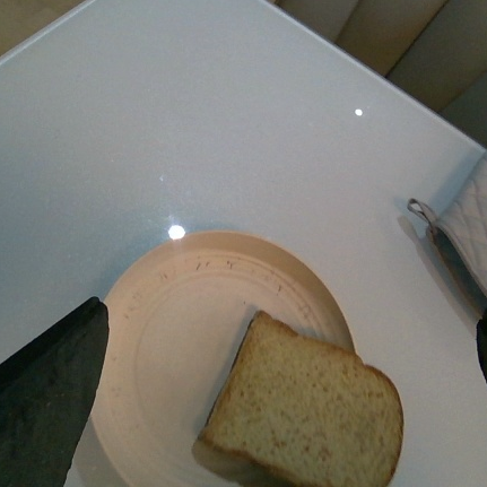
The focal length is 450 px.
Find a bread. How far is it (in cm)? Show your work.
Pixel: (305, 409)
Edge pixels: (229, 376), (399, 453)
Size in the image = √((399 − 229)² + (453 − 376)²) = 187 px
True size ≈ 13.5 cm
Depth = focal length × true size ÷ size in the image = 450 × 13.5 ÷ 187 = 32.5 cm
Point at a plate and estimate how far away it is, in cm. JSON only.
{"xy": [176, 316], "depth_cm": 37.2}
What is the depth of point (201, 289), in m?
0.39
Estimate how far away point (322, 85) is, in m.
0.60
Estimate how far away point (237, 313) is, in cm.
39.2
